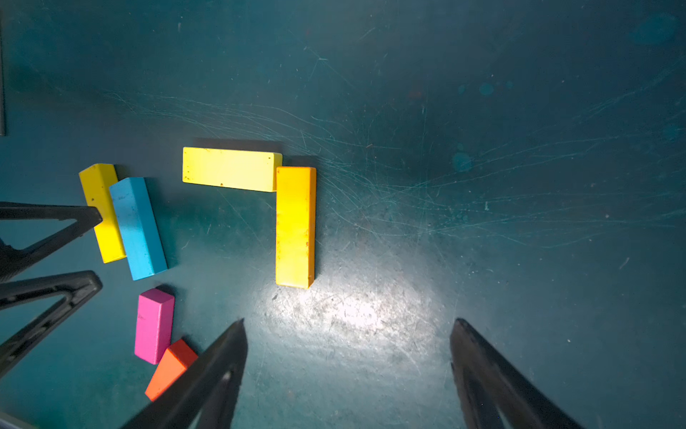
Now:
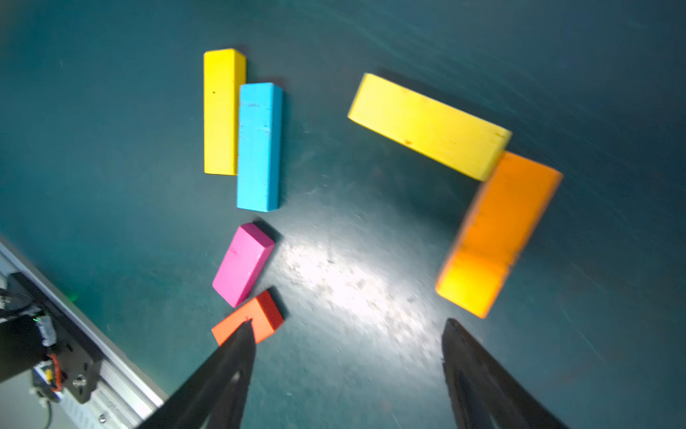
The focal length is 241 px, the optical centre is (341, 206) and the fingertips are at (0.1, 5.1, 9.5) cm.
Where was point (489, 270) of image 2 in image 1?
[299, 252]
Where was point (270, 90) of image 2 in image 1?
[129, 182]
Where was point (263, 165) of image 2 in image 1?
[141, 239]
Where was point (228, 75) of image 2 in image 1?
[99, 183]
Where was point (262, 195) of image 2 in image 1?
[147, 262]
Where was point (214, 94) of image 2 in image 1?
[93, 200]
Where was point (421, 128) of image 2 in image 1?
[226, 171]
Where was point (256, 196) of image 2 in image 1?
[143, 265]
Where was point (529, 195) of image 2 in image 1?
[300, 189]
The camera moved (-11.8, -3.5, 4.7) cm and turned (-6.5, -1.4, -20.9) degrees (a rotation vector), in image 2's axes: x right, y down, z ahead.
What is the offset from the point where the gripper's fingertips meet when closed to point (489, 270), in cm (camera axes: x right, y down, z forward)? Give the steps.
Same point in image 1: (299, 252)
Lens distortion: small
Without the rotation = (299, 252) rotated by (6.5, 1.4, 20.9) degrees = (297, 208)
Disparity in x = 297 - 489 = -192 px
Pixels from centre = 297 - 341 = -44 px
Depth = (focal length · move right - pixels from centre · move ahead) / disparity = (241 · (-11.8) - (-44) · 4.7) / (-192) = (-2843.8 - (-206.8)) / (-192) = -2637 / (-192) = 13.7 cm
Right of the camera ≈ 8.4 cm
Down from the camera ≈ 3.4 cm
From the fingertips = (right, down, depth) - fingertips = (8.4, 3.4, 13.7) - (0.1, 5.1, 9.5) = (8.3, -1.7, 4.2) cm
Between the fingers? no
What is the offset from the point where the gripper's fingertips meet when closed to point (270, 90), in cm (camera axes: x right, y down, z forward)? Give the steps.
Same point in image 1: (129, 182)
Lens distortion: small
Without the rotation = (129, 182) rotated by (6.5, 1.4, 20.9) degrees = (159, 80)
Disparity in x = 159 - 270 = -111 px
Pixels from centre = 159 - 341 = -182 px
Depth = (focal length · move right - pixels from centre · move ahead) / disparity = (241 · (-11.8) - (-182) · 4.7) / (-111) = (-2843.8 - (-855.4)) / (-111) = -1988.4 / (-111) = 17.9 cm
Right of the camera ≈ -5.3 cm
Down from the camera ≈ -8.0 cm
From the fingertips = (right, down, depth) - fingertips = (-5.3, -8.0, 17.9) - (0.1, 5.1, 9.5) = (-5.4, -13.1, 8.4) cm
Between the fingers? no
